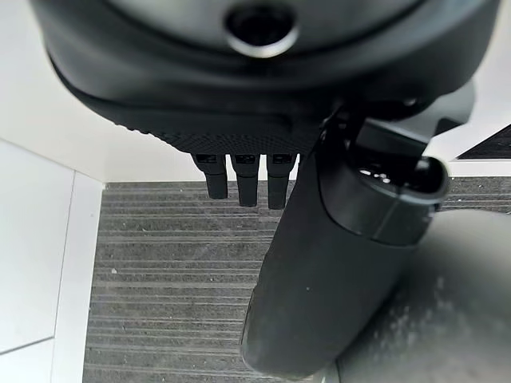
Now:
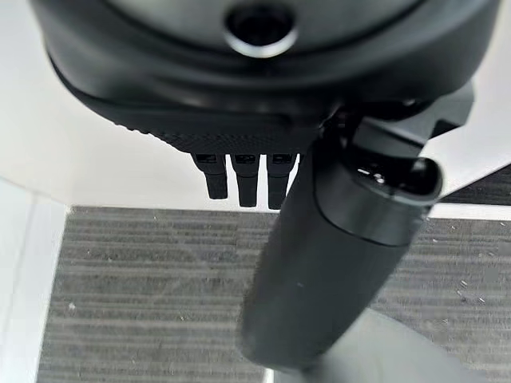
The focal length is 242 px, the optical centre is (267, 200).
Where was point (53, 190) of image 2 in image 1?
[90, 166]
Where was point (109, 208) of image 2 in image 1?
[139, 183]
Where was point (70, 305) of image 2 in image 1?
[112, 270]
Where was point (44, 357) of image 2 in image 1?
[92, 315]
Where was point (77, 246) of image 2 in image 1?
[114, 218]
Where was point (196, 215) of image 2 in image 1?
hidden
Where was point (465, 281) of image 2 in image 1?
hidden
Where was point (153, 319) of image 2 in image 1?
[186, 281]
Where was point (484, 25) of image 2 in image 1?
on the gripper
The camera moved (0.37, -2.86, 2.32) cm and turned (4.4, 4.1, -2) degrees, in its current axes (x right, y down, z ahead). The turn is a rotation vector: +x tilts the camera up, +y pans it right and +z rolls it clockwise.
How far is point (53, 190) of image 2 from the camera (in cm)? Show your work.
In image 1: (90, 166)
Lens distortion: small
Without the rotation = (90, 166) rotated by (-4.4, -4.1, 2) degrees = (65, 177)
Parallax in y = 177 - 190 = -13 px
Pixels from centre = 177 - 200 = -23 px
Depth = (focal length · move down - pixels from centre · move ahead) / parallax = (242 · (-2.86) - (-23) · 2.32) / (-13) = (-692.12 - (-53.36)) / (-13) = -638.76 / (-13) = 49.1 cm
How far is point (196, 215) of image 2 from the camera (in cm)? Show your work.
In image 1: hidden, so can't triangulate
Depth by eye ≈ 59.0 cm
